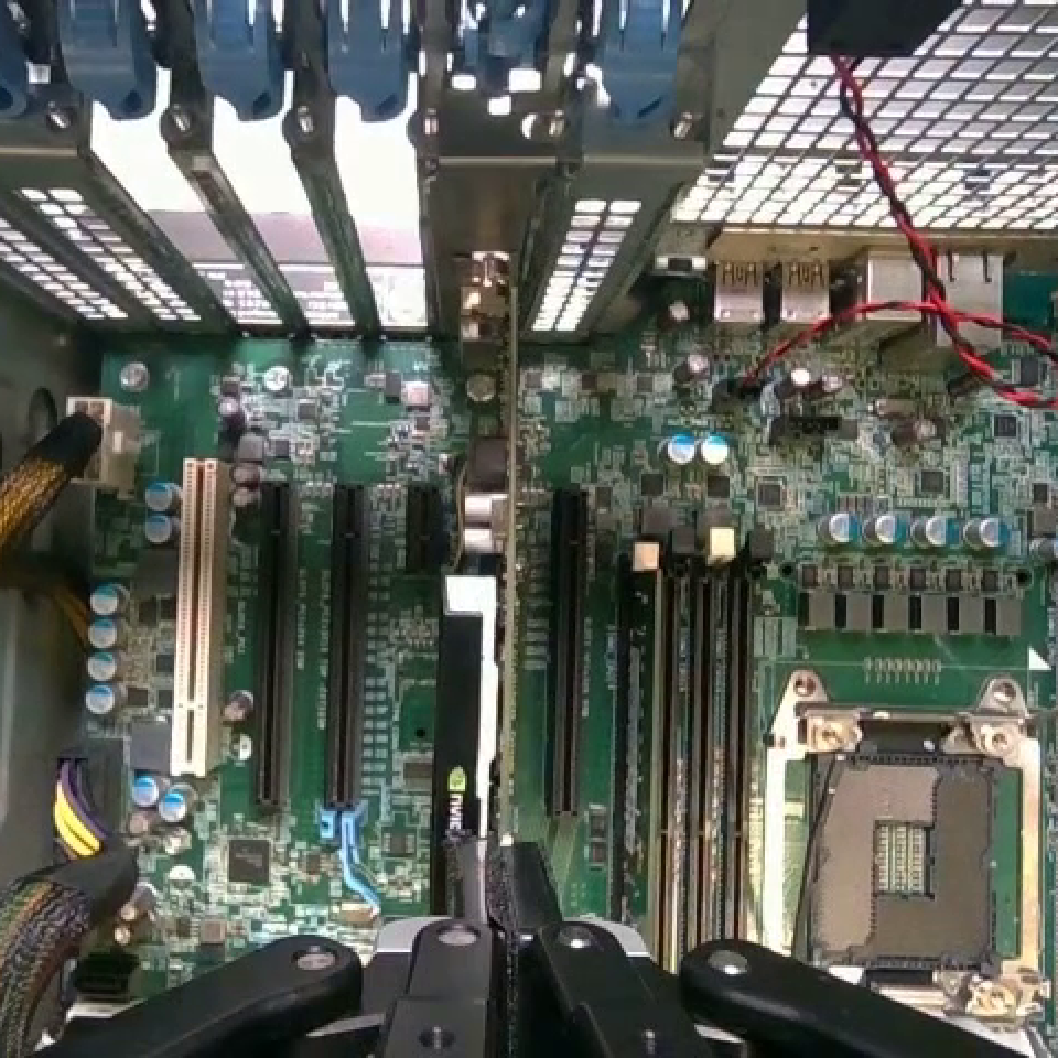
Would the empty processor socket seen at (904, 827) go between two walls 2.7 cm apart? Nope
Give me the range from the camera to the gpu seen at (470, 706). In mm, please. The camera is 181 mm from the gpu seen at (470, 706).
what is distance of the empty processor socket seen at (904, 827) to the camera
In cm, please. I'd say 23.8 cm.
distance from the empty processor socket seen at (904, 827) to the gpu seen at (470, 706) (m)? 0.143 m
